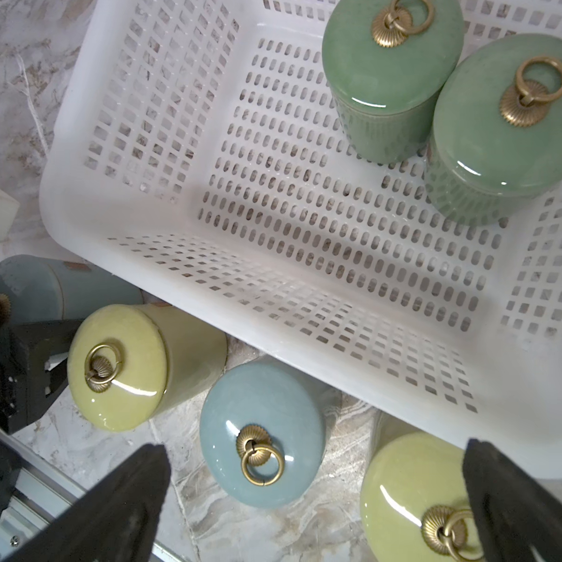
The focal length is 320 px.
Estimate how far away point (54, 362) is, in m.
0.23
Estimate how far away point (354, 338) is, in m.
0.19
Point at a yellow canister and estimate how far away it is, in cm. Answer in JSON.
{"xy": [148, 356], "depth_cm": 20.0}
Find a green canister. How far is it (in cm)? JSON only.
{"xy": [391, 45], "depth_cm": 17.0}
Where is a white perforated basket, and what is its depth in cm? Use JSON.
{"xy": [504, 332], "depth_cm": 21.7}
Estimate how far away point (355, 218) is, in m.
0.27
